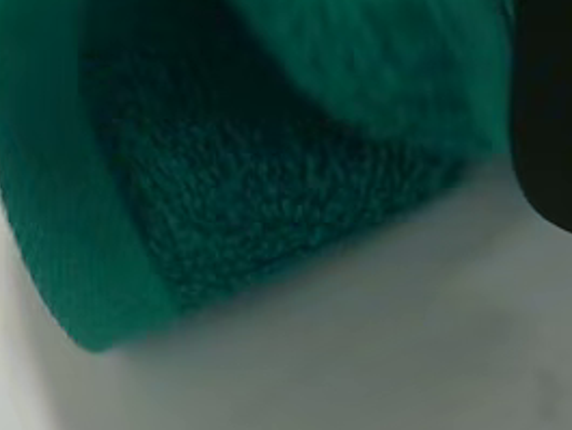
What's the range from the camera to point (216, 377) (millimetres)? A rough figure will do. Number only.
137
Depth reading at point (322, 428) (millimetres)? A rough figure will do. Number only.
121
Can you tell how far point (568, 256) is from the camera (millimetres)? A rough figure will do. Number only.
123
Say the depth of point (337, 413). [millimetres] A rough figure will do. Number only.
122
